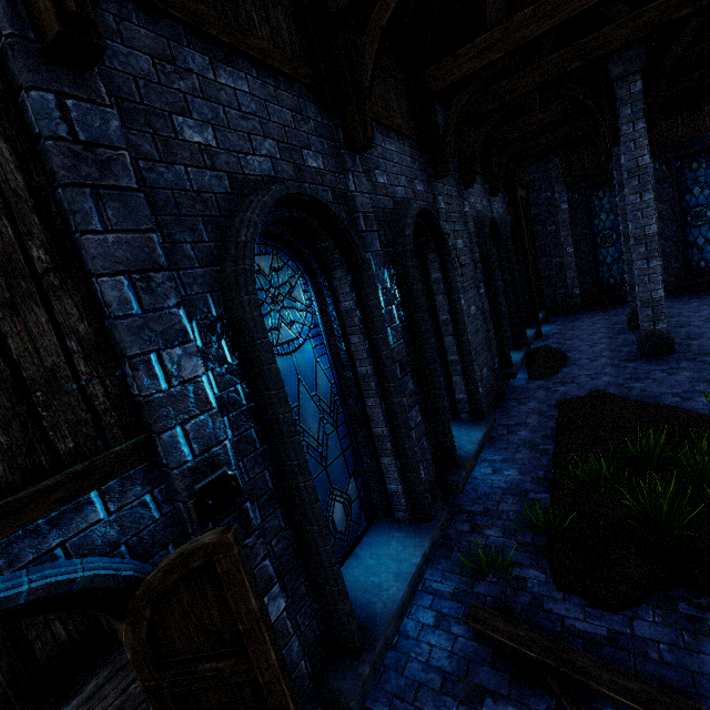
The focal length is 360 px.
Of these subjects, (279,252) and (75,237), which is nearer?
(75,237)

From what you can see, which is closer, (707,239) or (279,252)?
(279,252)

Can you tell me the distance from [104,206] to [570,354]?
40.8 ft

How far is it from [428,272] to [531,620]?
17.0 ft

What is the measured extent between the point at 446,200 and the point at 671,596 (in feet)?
22.7

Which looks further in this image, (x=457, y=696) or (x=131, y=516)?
(x=457, y=696)

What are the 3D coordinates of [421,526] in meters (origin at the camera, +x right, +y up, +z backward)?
(0.84, -2.18, -4.51)

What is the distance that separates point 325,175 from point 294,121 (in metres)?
0.59

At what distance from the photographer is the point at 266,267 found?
3.63m

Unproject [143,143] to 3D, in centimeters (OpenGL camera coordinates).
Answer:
(-139, 139, -233)

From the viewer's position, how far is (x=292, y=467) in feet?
9.31

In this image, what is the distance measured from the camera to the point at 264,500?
2.81 m

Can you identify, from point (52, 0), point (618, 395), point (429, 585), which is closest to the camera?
point (52, 0)

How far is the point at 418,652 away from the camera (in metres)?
3.64

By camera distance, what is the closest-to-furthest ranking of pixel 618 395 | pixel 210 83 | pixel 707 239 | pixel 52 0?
pixel 52 0
pixel 210 83
pixel 618 395
pixel 707 239

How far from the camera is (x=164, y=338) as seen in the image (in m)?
2.24

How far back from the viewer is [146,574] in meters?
2.07

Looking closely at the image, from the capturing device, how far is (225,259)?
2.67 meters

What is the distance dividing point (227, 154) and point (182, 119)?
386 millimetres

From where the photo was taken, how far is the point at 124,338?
206 cm

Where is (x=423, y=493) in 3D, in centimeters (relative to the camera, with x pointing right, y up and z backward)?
(86, -174, -446)

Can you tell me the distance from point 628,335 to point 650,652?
36.4 ft

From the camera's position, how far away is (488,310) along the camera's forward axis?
29.5 ft
